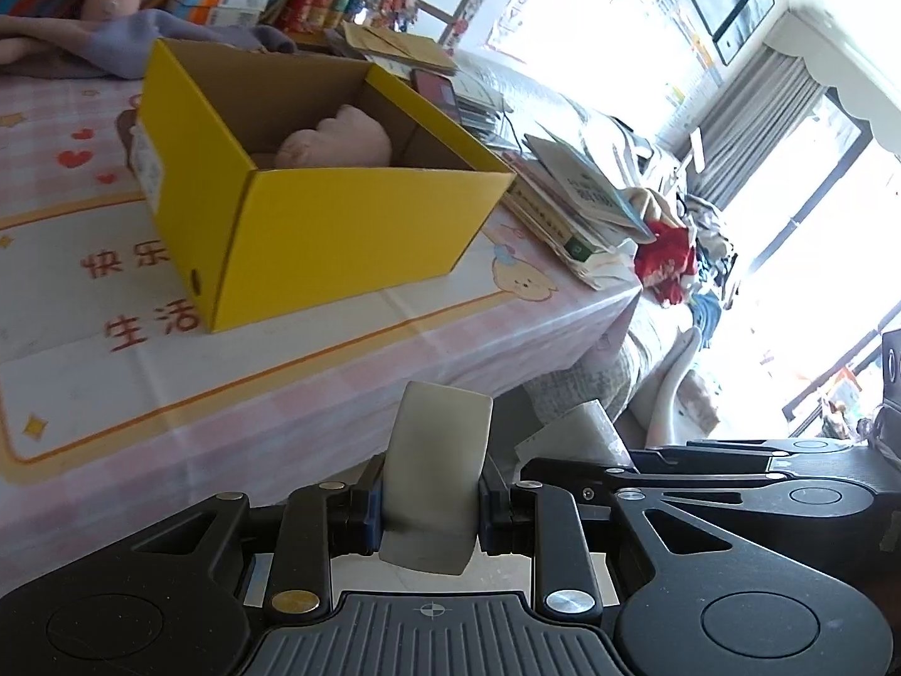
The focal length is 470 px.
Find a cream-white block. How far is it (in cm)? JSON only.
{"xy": [439, 471], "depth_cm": 12.2}
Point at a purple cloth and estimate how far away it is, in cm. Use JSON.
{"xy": [93, 48], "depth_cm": 33.7}
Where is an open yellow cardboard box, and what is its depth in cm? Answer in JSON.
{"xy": [332, 231], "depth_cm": 26.9}
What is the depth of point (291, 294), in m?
0.294
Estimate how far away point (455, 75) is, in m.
0.692
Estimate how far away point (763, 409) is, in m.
2.953
